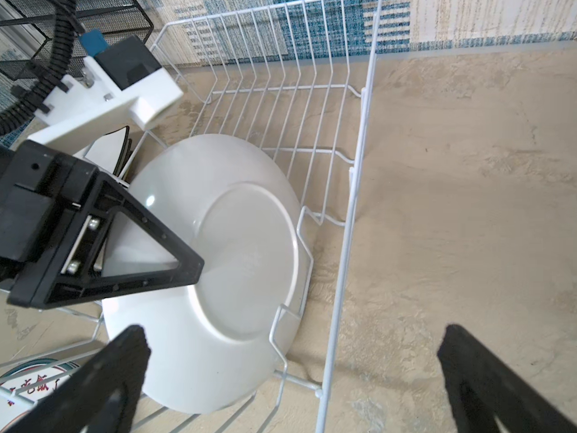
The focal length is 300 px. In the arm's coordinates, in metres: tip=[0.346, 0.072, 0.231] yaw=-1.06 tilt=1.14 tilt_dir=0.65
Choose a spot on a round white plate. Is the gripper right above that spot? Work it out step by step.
Round white plate: pixel (207, 321)
Where the gripper would land: (362, 395)
Error right in the image ≈ -0.085 m
Error up in the image ≈ 0.033 m
Image right, in the arm's axes = (cos(yaw), sin(yaw)) = (cos(-1.06), sin(-1.06)) = (0.489, -0.872)
Image up, in the arm's axes = (-sin(yaw), cos(yaw)) = (0.872, 0.489)
Move = error right × image right + error up × image up = -0.085 × (0.489, -0.872) + 0.033 × (0.872, 0.489) = (-0.013, 0.090) m
Goal = tip + move = (0.346, 0.072) + (-0.013, 0.090) = (0.333, 0.162) m
Length of the move = √((-0.013)² + 0.090²) = 0.091 m
Lined up (within 0.02 m)? 0.091 ≥ 0.02, so no
